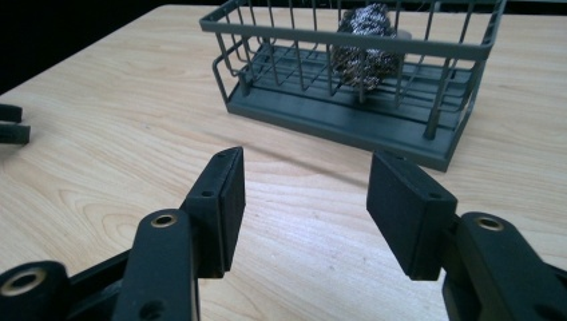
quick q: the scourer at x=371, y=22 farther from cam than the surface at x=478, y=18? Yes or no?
no
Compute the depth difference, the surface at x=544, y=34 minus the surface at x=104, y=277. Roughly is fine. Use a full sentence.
The front-to-back separation from the surface at x=104, y=277 back to the surface at x=544, y=34 is 0.28 metres.
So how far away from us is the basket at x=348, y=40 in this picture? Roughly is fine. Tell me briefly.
The depth at the basket at x=348, y=40 is 0.20 metres.
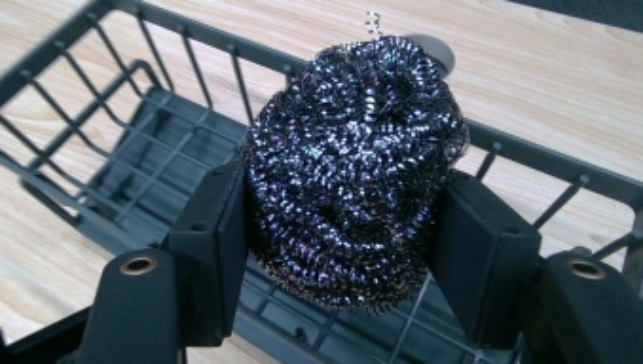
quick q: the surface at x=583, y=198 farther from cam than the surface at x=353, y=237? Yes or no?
yes
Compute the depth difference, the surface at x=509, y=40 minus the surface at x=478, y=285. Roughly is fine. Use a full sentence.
The front-to-back separation from the surface at x=478, y=285 back to the surface at x=509, y=40 is 0.22 metres.
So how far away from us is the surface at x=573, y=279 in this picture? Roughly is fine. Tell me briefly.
The depth at the surface at x=573, y=279 is 0.06 metres.
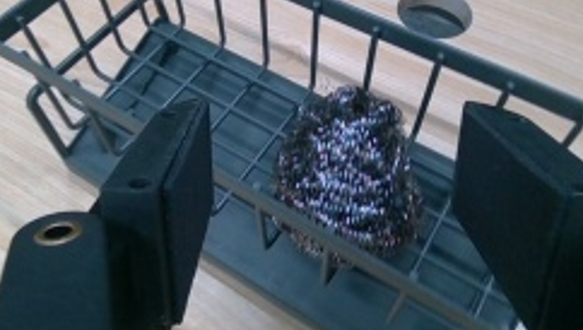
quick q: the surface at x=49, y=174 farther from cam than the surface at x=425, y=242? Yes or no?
yes
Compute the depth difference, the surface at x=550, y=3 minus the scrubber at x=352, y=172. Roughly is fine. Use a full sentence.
The front-to-back separation from the scrubber at x=352, y=172 back to the surface at x=550, y=3 is 0.18 metres.
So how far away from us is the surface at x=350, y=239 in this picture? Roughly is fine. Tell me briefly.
The depth at the surface at x=350, y=239 is 0.17 metres.
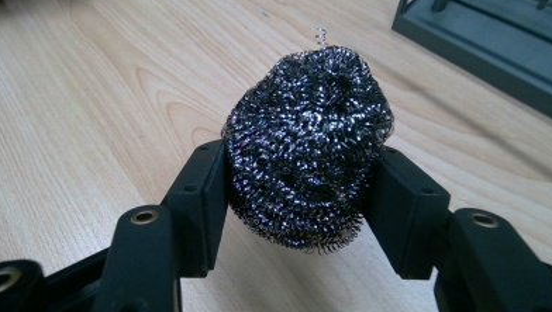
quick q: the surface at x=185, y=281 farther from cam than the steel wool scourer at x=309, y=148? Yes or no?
yes
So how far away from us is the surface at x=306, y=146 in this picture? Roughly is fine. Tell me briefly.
The depth at the surface at x=306, y=146 is 0.08 metres.
